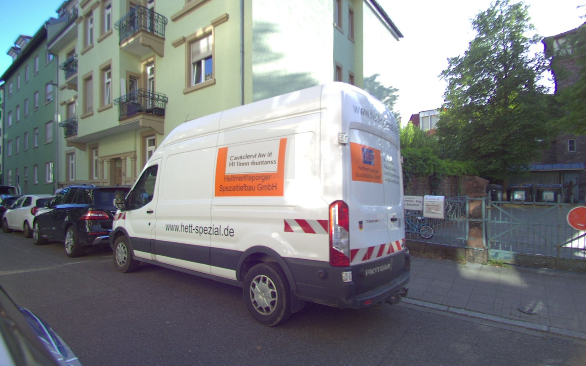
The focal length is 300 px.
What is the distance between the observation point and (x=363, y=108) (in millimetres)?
3364

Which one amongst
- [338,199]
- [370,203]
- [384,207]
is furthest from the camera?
[384,207]

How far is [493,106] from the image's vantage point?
2057 cm

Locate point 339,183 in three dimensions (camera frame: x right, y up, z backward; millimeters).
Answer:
(503, -10, -2990)

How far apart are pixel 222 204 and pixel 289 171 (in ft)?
3.63

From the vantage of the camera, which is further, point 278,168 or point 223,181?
point 223,181

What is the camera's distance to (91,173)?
715 inches

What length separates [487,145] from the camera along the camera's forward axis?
63.8 ft

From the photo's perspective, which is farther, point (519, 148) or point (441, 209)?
point (519, 148)

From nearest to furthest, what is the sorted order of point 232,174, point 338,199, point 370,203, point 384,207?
point 338,199 < point 370,203 < point 384,207 < point 232,174

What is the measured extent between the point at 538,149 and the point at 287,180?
22965mm

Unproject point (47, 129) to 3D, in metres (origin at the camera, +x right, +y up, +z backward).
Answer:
(-18.62, 3.93, -23.55)

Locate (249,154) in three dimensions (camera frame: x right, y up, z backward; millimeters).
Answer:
(-479, 331, -3740)

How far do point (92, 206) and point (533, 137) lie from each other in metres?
25.7

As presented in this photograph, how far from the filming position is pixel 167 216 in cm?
477

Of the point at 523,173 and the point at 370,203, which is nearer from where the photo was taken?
the point at 370,203

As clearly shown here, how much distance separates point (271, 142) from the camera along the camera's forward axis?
11.7ft

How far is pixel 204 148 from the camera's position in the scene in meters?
4.39

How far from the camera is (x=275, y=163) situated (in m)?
3.49

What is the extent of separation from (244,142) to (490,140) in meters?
21.0

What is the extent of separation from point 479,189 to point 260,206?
4.63m

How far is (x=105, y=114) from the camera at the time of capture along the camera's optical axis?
47.2 ft

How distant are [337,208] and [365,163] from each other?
644 mm
